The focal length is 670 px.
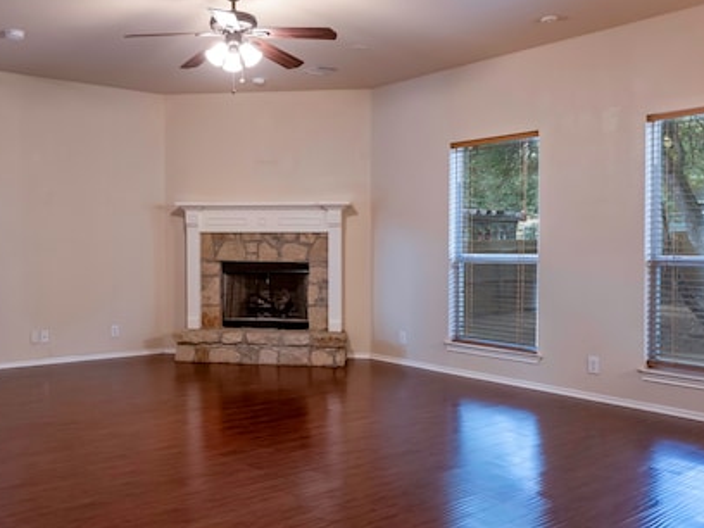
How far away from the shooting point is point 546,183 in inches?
224

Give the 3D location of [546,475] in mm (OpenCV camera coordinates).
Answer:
(979, 1079, 3577)

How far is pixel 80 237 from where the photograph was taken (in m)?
6.54

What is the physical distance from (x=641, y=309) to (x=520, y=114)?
1.86 meters

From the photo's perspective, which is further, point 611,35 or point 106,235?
point 106,235

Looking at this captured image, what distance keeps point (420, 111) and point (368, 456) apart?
12.5ft

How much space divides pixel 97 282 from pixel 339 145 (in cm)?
287

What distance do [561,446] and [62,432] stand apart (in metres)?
3.03

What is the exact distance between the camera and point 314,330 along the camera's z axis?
6924 mm

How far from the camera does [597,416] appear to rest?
485cm

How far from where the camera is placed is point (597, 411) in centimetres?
500

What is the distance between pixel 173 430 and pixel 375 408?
4.89 feet

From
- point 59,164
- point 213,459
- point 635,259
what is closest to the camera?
point 213,459

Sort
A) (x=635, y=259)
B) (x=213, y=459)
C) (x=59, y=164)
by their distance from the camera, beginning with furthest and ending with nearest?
(x=59, y=164), (x=635, y=259), (x=213, y=459)

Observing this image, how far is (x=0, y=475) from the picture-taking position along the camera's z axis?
3.27 metres

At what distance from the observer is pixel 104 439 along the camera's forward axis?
3.95 m

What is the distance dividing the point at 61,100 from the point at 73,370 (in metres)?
2.64

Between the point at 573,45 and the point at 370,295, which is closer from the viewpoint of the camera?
the point at 573,45

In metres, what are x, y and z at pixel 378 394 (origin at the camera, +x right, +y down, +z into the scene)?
(0.20, 1.03, 5.38)

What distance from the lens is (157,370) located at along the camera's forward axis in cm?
619

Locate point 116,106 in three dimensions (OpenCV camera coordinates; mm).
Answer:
(-2443, -1639, 6740)

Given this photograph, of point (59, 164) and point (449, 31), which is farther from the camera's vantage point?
point (59, 164)

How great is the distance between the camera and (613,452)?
401 centimetres
